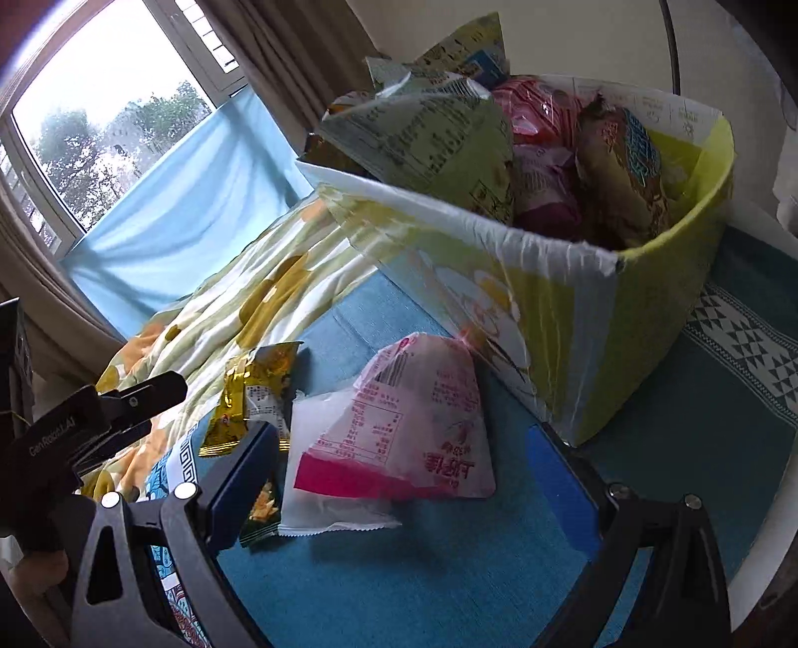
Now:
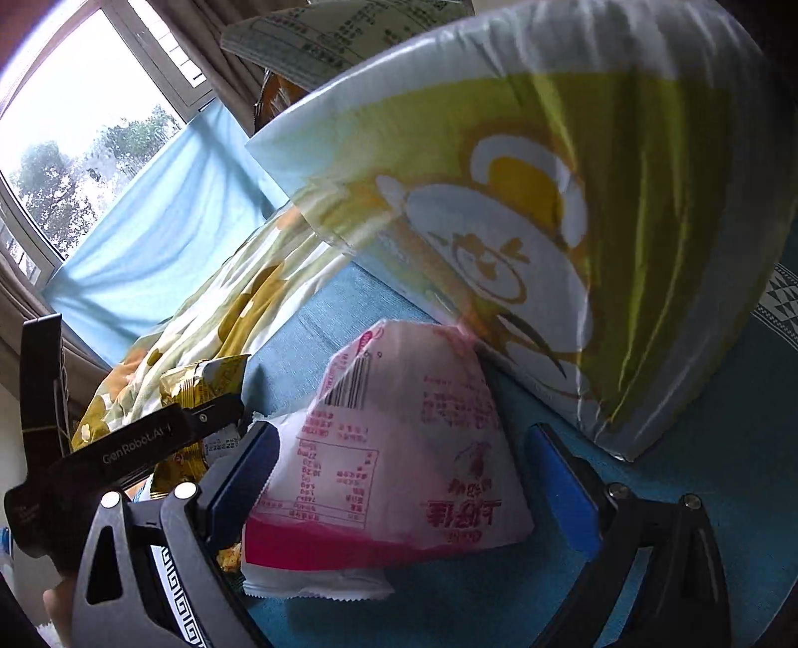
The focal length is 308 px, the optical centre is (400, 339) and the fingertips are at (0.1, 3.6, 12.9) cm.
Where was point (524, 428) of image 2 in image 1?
[500, 414]
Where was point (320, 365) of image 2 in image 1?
[352, 356]
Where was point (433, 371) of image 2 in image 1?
[442, 369]
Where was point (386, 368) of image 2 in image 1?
[415, 363]
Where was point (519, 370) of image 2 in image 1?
[500, 374]
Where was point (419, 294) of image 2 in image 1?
[435, 311]
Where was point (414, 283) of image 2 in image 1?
[432, 304]
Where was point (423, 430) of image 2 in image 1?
[432, 406]
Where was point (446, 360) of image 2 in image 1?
[452, 363]
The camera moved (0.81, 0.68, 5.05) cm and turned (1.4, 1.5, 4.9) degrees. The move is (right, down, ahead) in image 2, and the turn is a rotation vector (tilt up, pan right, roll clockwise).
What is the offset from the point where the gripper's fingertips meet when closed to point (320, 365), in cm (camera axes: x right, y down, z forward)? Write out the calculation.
Match in image 1: (352, 356)
Lens distortion: small
Without the rotation = (352, 356) rotated by (-1.4, -1.5, -4.9) degrees = (346, 368)
Parallax in x = 346 − 320 = 26 px
Pixels from centre = 346 − 400 = -54 px
Depth = (focal length × move right − pixels from centre × move ahead) ÷ parallax = (308 × 0.81 − (-54) × 5.05) ÷ 26 = (249.48 − (-272.7)) ÷ 26 = 522.18 ÷ 26 = 20.1 cm
Right of the camera = (x − centre x) × depth ÷ focal length = (320 − 400) × 20.1 ÷ 308 = -5.2 cm
Down from the camera = (y − centre y) × depth ÷ focal length = (365 − 339) × 20.1 ÷ 308 = 1.7 cm
Offset = (right, down, depth) − fingertips = (-5.2, 1.7, 20.1) − (0.1, 3.6, 12.9) = (-5.3, -1.9, 7.2) cm
Between the fingers? no
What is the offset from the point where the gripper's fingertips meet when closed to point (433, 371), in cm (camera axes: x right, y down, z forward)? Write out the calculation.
Match in image 1: (442, 369)
Lens distortion: small
Without the rotation = (442, 369) rotated by (-1.4, -1.5, -4.9) degrees = (437, 373)
Parallax in x = 437 − 433 = 4 px, too small to triangulate
Depth by eye ≈ 11.4 cm
Right of the camera = (x − centre x) × depth ÷ focal length = (433 − 400) × 11.4 ÷ 308 = 1.2 cm
Down from the camera = (y − centre y) × depth ÷ focal length = (371 − 339) × 11.4 ÷ 308 = 1.2 cm
Offset = (right, down, depth) − fingertips = (1.2, 1.2, 11.4) − (0.1, 3.6, 12.9) = (1.1, -2.4, -1.5) cm
Between the fingers? no
